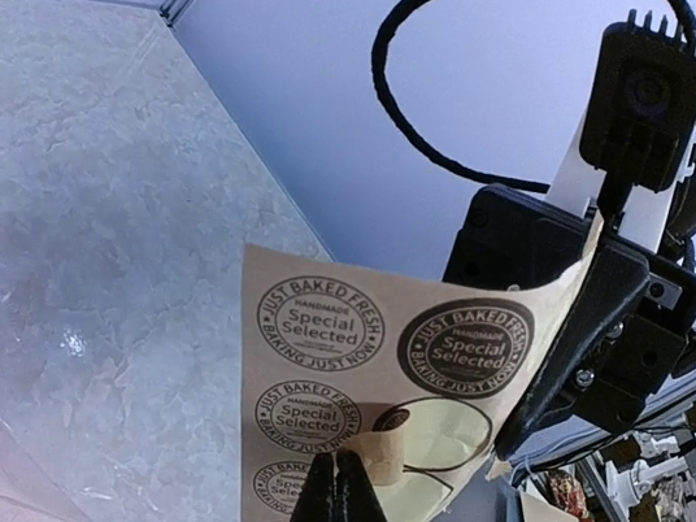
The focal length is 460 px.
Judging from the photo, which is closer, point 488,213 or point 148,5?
point 488,213

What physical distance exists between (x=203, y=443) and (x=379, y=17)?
1.921 ft

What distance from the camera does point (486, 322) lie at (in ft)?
0.27

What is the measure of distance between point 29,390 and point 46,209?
0.16 meters

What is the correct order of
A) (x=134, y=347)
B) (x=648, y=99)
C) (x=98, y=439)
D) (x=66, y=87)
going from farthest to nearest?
1. (x=66, y=87)
2. (x=134, y=347)
3. (x=98, y=439)
4. (x=648, y=99)

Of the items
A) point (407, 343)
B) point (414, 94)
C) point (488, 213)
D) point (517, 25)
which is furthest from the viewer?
point (414, 94)

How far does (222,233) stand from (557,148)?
0.44 m

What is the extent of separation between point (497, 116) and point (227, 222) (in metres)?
0.38

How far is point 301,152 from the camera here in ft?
2.31

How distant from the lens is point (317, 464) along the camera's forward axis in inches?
3.41

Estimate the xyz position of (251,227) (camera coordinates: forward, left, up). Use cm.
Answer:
(54.9, 11.7, 4.0)

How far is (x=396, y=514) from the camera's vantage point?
105 millimetres

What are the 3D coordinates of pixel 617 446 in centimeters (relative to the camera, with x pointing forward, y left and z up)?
(113.6, -80.6, -55.7)

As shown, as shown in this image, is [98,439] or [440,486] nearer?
[440,486]

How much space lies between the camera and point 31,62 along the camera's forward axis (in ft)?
1.27

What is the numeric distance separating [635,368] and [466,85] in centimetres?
52.0

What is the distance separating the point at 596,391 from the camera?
15.4 centimetres

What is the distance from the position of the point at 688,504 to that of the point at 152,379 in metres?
4.02

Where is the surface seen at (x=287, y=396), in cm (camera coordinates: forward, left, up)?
(9.4, 1.3, -2.9)

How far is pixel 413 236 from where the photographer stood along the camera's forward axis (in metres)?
0.68

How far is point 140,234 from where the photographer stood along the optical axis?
410 millimetres

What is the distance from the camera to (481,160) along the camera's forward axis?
1.988ft

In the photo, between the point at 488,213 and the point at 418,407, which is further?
the point at 488,213
